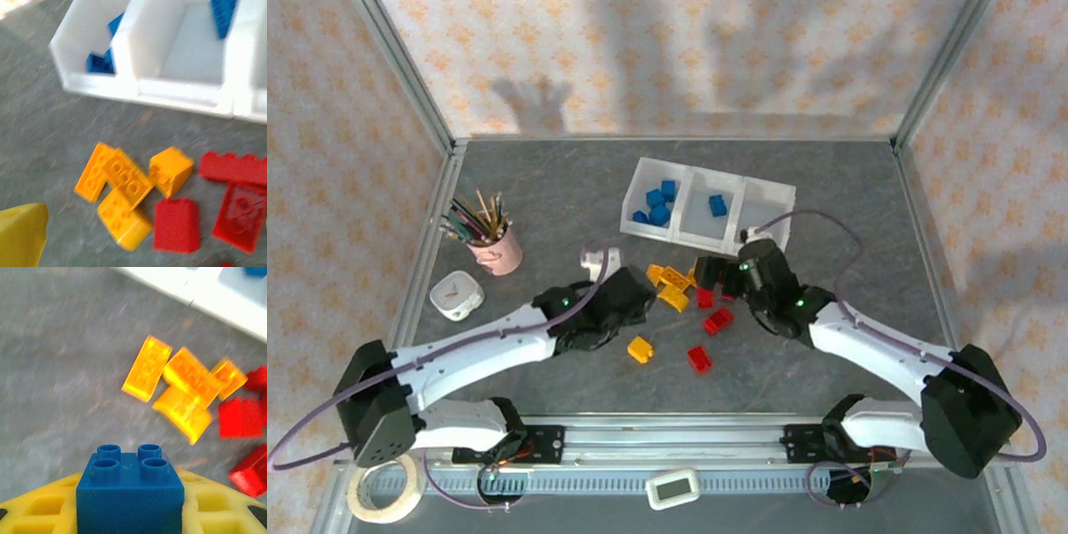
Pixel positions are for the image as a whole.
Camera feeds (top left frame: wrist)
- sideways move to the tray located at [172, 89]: right by 1.4 centimeters
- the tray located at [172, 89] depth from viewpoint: 21.6 centimeters
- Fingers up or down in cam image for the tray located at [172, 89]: up
